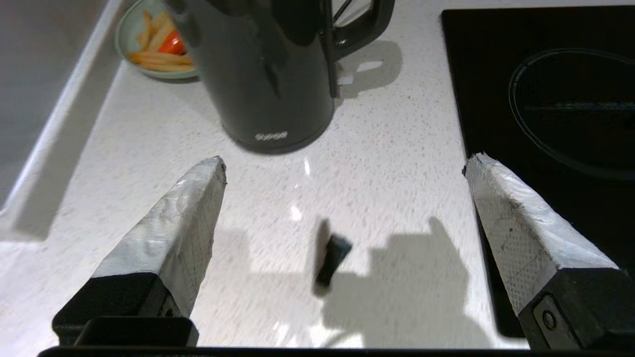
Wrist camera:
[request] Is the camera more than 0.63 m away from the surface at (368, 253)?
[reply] Nope.
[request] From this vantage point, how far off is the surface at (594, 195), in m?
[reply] ~0.329 m.
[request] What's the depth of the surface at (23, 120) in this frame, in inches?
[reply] ~13.1 in.
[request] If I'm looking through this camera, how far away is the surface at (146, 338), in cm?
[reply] ~6.0 cm.
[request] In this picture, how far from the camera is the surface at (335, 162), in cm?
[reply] ~36.4 cm.
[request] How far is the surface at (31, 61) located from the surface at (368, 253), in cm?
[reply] ~40.9 cm.
